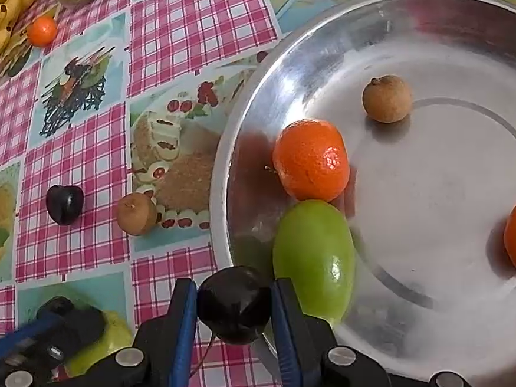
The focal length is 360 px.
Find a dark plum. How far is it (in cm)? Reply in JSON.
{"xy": [235, 311], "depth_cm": 11.7}
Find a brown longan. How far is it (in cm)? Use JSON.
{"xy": [386, 98], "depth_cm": 16.7}
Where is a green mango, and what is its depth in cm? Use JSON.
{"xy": [314, 260], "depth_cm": 14.5}
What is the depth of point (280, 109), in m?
0.192
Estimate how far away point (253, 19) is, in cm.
24.8
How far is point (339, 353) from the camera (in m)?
0.078
